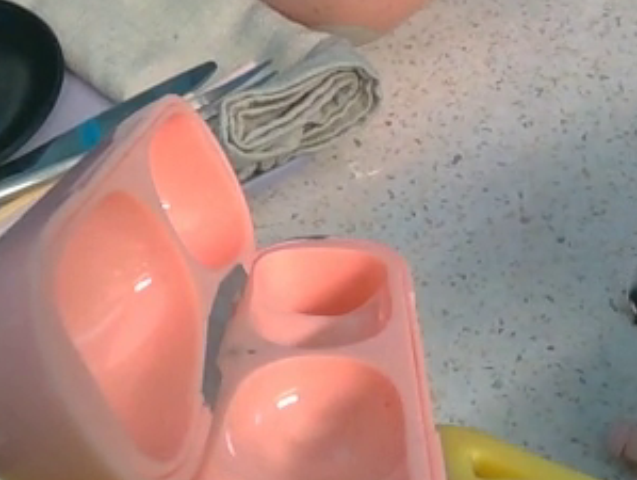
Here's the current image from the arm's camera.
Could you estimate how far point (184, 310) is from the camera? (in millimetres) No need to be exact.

81 mm

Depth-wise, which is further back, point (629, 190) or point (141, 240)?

Point (629, 190)

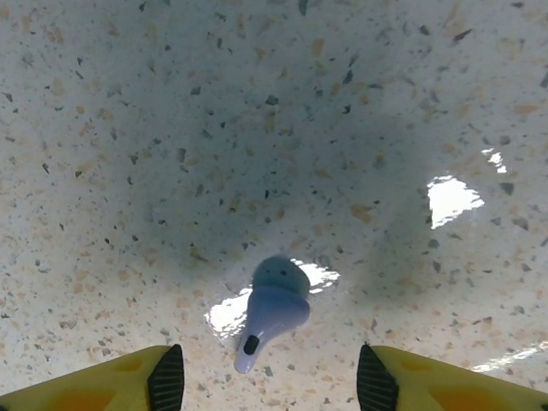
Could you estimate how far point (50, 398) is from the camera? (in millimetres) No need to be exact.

65 mm

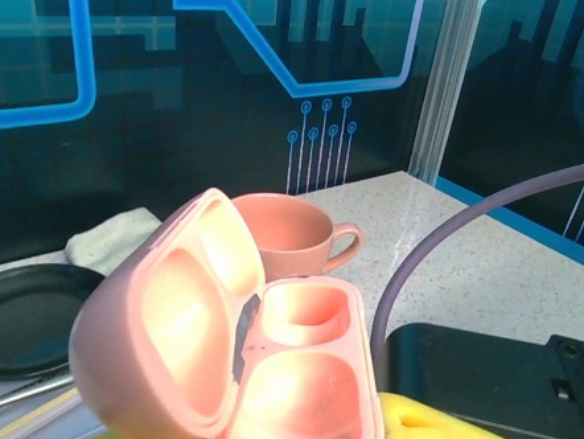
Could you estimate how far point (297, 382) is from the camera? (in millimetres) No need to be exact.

76 mm

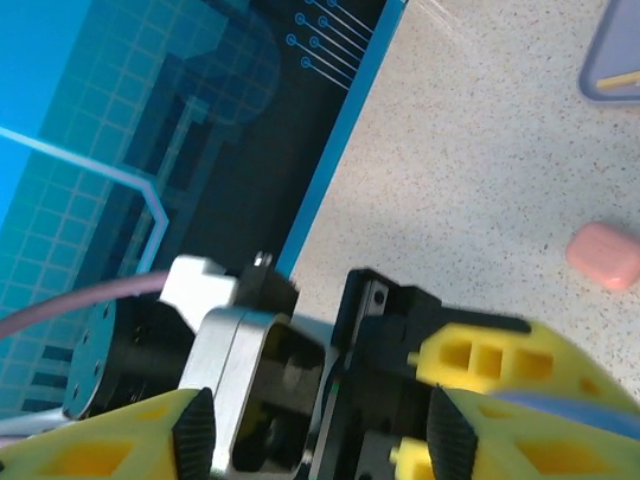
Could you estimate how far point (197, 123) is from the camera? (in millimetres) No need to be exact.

711 mm

